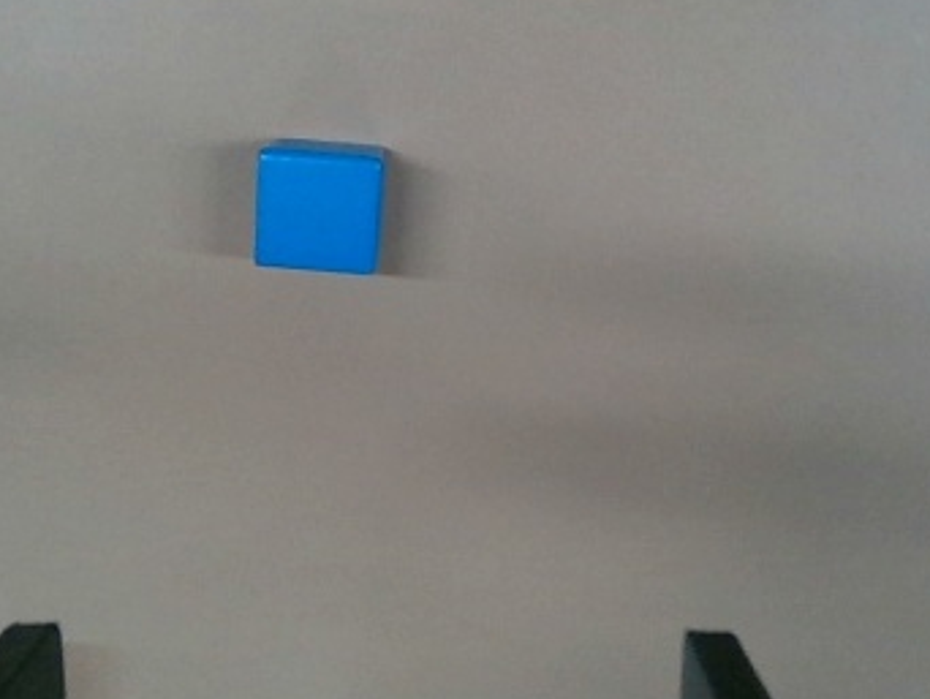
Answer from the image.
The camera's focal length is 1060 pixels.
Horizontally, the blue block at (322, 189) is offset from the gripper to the left.
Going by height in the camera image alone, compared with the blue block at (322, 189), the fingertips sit lower.
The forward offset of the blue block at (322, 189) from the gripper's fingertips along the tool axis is 276 millimetres.
